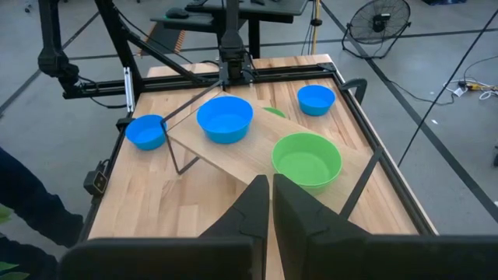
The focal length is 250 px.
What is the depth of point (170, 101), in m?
0.89
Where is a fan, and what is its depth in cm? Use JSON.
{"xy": [379, 23], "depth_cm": 255.3}
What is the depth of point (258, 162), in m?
0.50
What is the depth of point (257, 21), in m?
1.27
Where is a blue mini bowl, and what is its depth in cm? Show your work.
Location: (144, 132)
Edges: (126, 135), (161, 130)
Size in the image = √((161 − 126)² + (135 − 130)²) = 35 px
Actual size ≈ 10.1 cm
Depth = focal length × actual size / size in the image = 250 × 10.1 / 35 = 72.1 cm
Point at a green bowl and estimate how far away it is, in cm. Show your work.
Location: (306, 159)
Edges: (278, 141), (336, 177)
Size in the image = √((336 − 278)² + (177 − 141)²) = 68 px
Actual size ≈ 11.8 cm
Depth = focal length × actual size / size in the image = 250 × 11.8 / 68 = 43.4 cm
